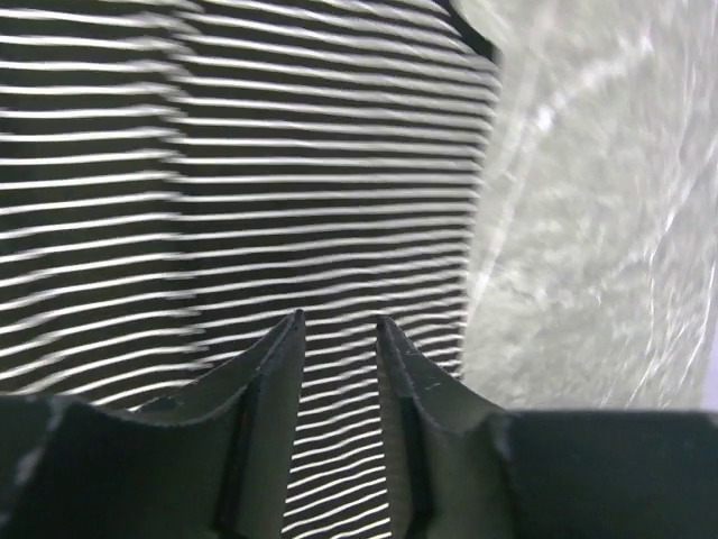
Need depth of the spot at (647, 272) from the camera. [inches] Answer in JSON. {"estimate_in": 17.6}
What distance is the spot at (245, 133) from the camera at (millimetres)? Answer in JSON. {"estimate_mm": 228}
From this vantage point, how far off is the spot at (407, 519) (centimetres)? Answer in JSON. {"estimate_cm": 7.6}
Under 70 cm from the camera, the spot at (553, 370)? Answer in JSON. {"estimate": true}
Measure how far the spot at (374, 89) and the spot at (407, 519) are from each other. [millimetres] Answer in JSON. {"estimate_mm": 238}
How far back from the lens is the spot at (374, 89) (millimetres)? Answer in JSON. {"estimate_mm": 259}
